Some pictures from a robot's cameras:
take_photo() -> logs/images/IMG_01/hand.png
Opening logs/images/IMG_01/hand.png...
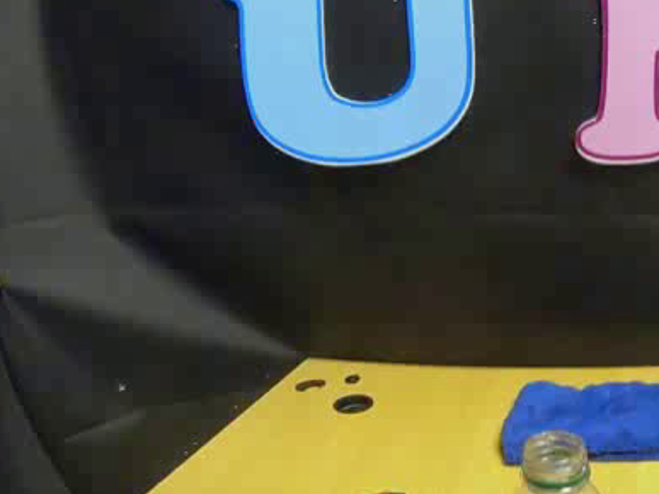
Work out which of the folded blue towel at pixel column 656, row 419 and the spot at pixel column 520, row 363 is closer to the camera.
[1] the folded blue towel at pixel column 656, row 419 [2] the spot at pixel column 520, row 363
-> [1]
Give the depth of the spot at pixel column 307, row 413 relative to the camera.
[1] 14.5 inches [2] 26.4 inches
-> [2]
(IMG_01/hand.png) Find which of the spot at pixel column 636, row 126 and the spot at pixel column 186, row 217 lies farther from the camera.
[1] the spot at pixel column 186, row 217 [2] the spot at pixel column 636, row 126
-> [1]
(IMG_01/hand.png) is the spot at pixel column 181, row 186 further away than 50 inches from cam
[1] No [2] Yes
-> [1]
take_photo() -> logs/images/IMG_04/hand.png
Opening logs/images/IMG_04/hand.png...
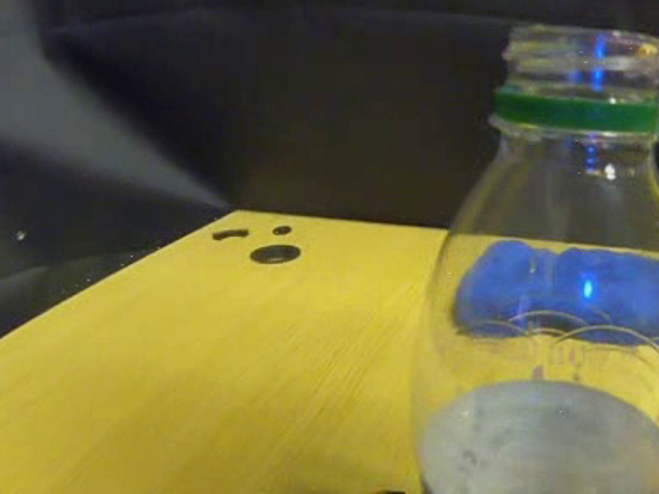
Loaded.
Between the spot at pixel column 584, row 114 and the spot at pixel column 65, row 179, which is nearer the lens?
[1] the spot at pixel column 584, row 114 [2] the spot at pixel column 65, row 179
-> [1]
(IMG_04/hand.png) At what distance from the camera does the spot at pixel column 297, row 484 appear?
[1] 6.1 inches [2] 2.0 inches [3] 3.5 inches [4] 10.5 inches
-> [4]
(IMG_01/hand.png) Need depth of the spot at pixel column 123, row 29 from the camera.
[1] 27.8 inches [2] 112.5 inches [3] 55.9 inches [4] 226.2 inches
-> [1]
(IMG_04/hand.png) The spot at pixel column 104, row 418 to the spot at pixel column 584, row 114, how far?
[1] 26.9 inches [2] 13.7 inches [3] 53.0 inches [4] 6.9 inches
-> [2]
